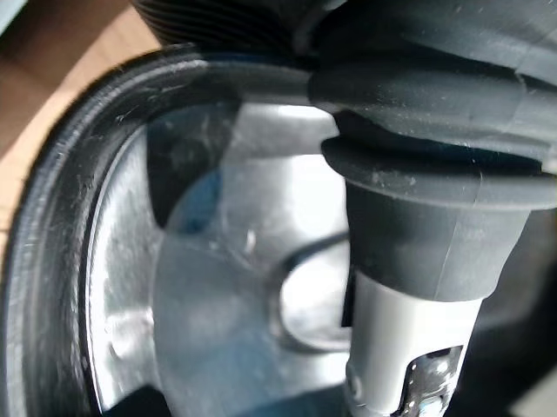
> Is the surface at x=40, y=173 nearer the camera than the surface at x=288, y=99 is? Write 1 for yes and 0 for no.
1
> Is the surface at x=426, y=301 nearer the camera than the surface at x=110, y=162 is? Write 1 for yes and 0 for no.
1
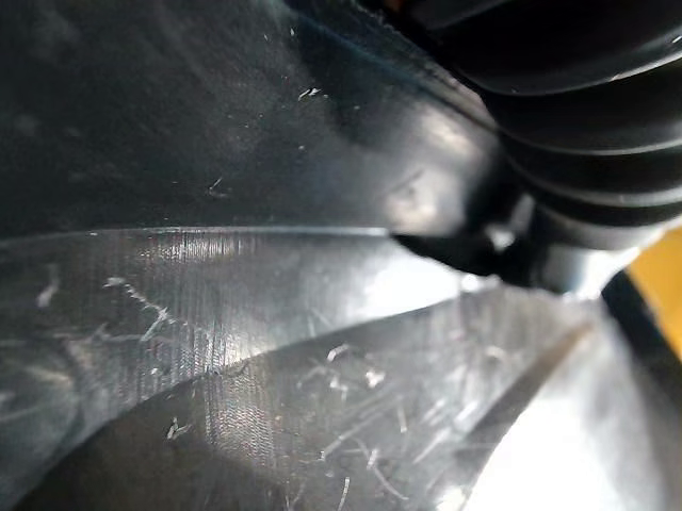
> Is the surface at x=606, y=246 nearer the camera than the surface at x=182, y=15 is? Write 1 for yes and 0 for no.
0
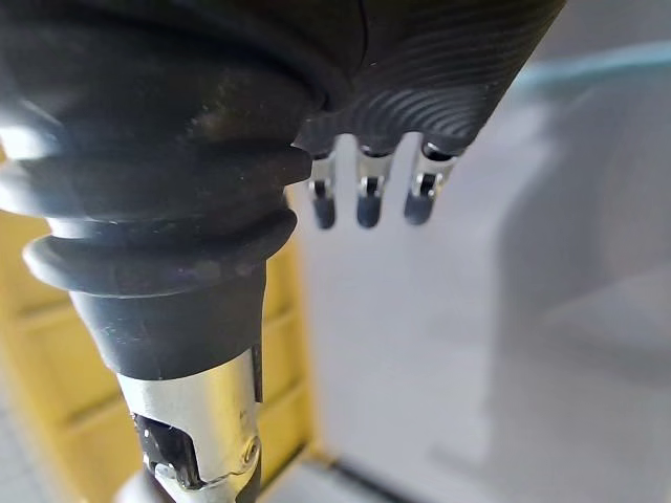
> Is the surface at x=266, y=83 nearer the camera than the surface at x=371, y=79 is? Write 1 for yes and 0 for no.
1
